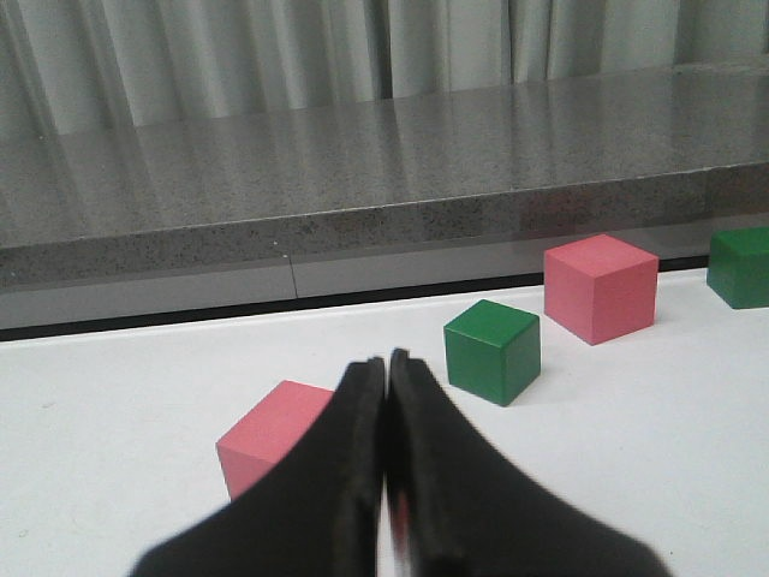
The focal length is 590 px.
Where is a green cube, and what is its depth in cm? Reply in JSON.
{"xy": [493, 339], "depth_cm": 39.2}
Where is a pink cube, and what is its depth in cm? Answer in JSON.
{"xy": [598, 277], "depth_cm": 43.4}
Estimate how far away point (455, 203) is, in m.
0.518
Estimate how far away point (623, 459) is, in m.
0.351
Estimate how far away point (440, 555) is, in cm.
6.1
